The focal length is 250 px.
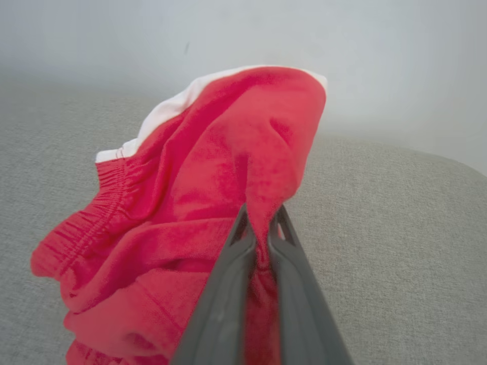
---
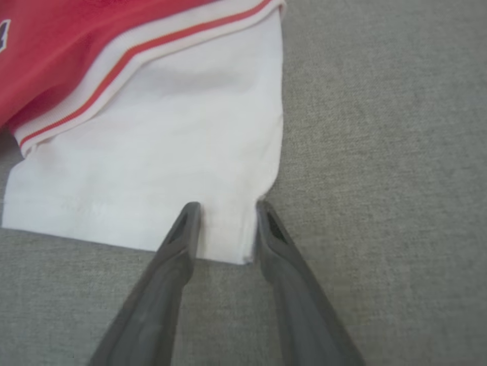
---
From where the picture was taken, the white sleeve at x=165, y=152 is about 12.5cm away.
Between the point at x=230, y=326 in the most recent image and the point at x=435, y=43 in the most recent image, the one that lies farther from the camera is the point at x=435, y=43 in the most recent image.
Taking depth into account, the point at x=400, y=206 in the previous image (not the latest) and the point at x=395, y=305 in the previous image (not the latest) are 7.1cm apart.
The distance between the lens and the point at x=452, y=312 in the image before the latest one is 12.6cm.
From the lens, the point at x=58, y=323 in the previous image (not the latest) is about 11.5cm away.
